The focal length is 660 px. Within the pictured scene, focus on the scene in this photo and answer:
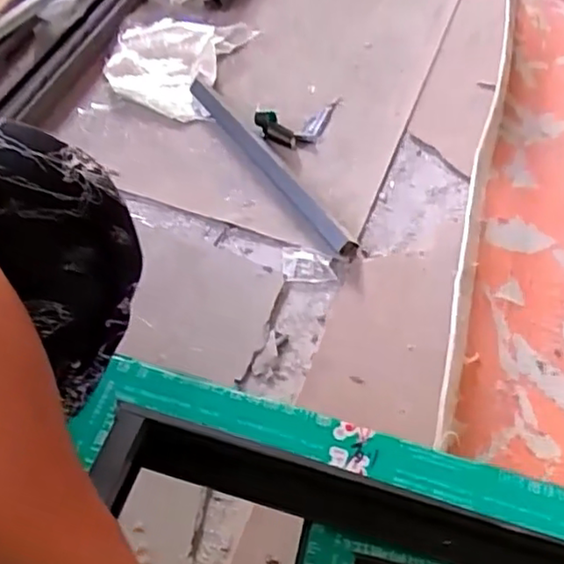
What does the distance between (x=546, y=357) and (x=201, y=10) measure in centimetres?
89.1

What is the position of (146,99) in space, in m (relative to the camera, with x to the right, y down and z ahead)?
(-0.216, -0.290, 1.038)

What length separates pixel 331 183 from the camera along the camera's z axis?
0.961 m

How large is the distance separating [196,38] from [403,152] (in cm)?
41.1

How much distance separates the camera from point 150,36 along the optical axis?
1.117 meters

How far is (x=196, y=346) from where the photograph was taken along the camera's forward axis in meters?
0.769

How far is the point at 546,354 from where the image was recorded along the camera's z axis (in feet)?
2.520

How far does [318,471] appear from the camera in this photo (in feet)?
1.765

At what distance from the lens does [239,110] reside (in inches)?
40.97

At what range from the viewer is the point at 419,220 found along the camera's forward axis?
0.905m

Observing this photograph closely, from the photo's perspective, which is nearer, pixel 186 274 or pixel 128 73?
pixel 186 274

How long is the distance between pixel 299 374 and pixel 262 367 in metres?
0.042

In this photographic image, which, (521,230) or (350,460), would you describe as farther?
(521,230)

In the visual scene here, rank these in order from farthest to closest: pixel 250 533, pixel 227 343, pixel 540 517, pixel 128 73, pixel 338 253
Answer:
1. pixel 128 73
2. pixel 338 253
3. pixel 227 343
4. pixel 250 533
5. pixel 540 517

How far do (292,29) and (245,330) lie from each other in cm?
80.8

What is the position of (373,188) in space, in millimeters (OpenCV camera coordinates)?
(132, -136, 951)

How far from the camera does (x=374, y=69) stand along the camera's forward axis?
119.3cm

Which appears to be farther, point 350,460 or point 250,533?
point 250,533

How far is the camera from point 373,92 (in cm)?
113.9

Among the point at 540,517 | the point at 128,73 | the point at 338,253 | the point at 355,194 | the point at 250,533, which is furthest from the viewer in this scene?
the point at 128,73

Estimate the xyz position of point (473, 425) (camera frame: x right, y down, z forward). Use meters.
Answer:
(0.200, 0.150, 0.693)

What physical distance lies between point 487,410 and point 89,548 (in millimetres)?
506

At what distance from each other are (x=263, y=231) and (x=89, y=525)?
603 millimetres
